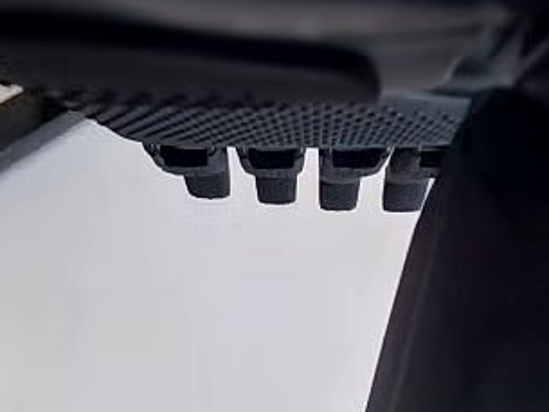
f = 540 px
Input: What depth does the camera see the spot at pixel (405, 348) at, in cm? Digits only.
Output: 5.9
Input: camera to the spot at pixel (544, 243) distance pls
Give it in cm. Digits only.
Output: 4.9
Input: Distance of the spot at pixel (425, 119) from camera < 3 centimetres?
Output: No.
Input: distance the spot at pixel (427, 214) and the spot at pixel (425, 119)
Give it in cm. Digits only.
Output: 1.1
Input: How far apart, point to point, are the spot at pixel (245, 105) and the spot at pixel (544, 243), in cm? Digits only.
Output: 3.6
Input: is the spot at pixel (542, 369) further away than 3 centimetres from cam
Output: Yes.
